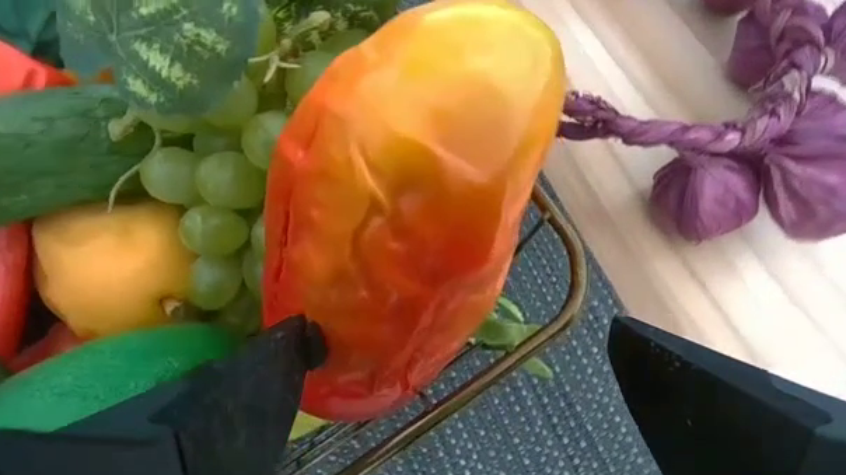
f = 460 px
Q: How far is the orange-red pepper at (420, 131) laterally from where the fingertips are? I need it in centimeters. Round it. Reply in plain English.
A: Measured sideways from the fingers, the position of the orange-red pepper at (420, 131) is 1 centimeter left.
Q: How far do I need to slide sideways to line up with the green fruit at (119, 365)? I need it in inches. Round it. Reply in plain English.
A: Lining my fingers up with the green fruit at (119, 365) takes a sideways move of 3 inches left.
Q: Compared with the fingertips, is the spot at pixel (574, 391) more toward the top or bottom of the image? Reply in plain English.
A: The spot at pixel (574, 391) is closer to the bottom edge than the fingertips.
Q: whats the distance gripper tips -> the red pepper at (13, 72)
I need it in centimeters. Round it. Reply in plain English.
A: The red pepper at (13, 72) sits 16 centimeters from the gripper's fingertips.
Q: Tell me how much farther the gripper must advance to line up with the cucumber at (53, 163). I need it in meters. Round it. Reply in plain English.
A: Along the tool axis, the cucumber at (53, 163) sits beyond the tool tip by 0.04 meters.
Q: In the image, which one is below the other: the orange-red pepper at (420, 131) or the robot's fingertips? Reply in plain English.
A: The robot's fingertips appear below the orange-red pepper at (420, 131) in the image.
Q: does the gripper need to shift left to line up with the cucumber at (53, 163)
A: Yes
